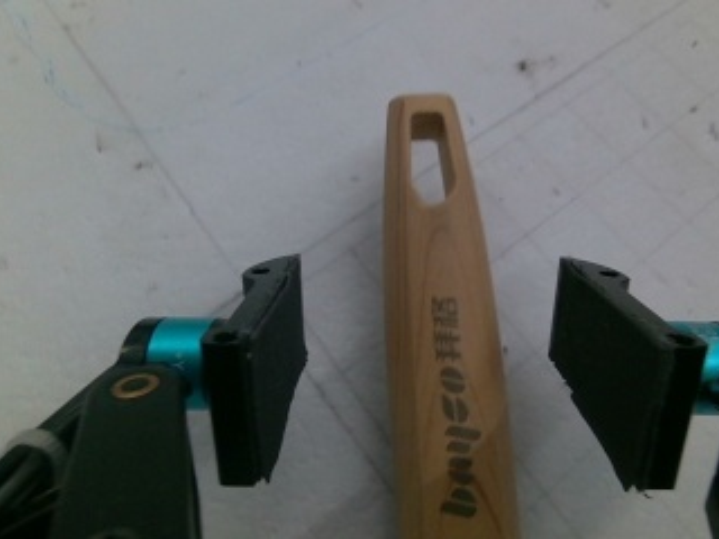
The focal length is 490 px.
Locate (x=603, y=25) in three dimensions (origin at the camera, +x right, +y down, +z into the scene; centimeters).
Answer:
(8.0, -8.0, 15.5)

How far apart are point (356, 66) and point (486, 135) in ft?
0.149

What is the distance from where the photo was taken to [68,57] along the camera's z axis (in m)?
0.151

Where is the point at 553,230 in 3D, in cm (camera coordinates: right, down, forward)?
(5.2, -1.1, 12.8)

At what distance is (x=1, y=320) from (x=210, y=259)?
0.168ft

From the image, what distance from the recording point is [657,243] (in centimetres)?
12.7

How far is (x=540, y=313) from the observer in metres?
0.120

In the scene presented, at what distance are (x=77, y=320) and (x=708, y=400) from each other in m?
0.131

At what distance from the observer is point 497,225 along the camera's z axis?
0.423ft

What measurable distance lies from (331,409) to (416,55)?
109 millimetres

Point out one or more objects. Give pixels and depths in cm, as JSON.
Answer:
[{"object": "wooden handle", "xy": [446, 337], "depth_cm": 9.4}]

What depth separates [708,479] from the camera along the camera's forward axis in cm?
10.1

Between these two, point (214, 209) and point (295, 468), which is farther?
point (214, 209)

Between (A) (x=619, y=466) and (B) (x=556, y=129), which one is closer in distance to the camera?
(A) (x=619, y=466)

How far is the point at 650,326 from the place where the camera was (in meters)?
0.069

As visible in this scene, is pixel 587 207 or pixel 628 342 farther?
pixel 587 207

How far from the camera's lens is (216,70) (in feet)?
0.487

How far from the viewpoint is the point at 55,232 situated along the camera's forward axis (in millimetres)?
130
